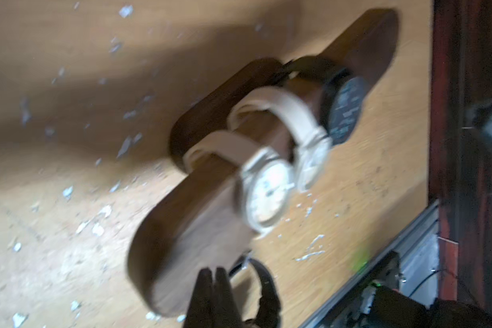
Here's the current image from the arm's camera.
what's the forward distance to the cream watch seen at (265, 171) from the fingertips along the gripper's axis 3.8 centimeters
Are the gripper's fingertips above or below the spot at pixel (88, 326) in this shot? above
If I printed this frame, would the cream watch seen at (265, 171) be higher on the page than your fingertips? yes
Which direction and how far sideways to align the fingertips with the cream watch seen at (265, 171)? right 2.7 centimeters
